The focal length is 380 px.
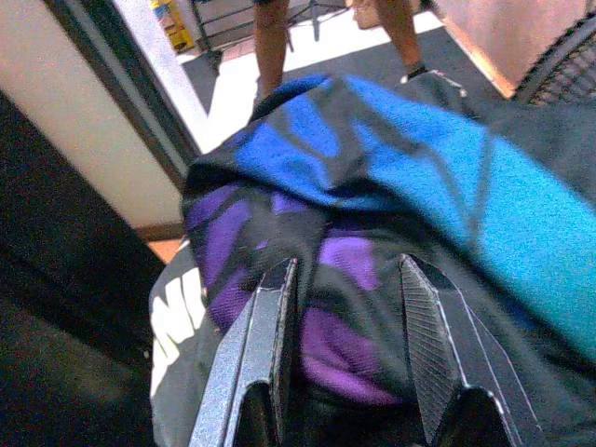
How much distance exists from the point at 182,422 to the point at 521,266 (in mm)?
204

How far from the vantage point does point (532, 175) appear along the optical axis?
100 mm

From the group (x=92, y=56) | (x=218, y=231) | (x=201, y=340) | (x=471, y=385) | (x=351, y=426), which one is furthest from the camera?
(x=92, y=56)

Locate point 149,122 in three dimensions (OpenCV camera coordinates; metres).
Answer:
(-0.370, -0.258, 0.927)

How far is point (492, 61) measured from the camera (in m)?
1.140

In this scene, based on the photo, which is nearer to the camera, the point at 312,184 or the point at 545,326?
the point at 545,326

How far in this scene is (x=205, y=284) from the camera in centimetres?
14.8

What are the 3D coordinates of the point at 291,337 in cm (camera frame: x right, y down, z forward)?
(-0.2, 2.6, 8.8)

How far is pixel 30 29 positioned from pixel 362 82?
85.4 cm

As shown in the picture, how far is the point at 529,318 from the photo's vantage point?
0.303 feet

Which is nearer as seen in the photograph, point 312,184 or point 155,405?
point 312,184

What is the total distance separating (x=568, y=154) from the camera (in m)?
0.119

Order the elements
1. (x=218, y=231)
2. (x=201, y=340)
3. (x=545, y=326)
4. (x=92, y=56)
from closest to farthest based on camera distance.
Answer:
(x=545, y=326) < (x=218, y=231) < (x=201, y=340) < (x=92, y=56)

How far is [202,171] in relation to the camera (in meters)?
0.160

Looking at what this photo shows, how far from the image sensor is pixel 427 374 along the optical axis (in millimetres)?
82

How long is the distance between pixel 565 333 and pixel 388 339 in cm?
4.2

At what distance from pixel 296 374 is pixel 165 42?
110.4cm

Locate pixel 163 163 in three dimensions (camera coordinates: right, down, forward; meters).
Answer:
(-0.337, -0.157, 0.934)

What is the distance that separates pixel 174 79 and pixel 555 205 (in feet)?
3.510

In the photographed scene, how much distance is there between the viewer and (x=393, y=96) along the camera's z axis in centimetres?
14.0

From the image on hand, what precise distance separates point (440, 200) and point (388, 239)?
0.067 feet

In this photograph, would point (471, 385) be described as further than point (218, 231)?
No

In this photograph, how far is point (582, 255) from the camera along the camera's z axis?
0.087 meters
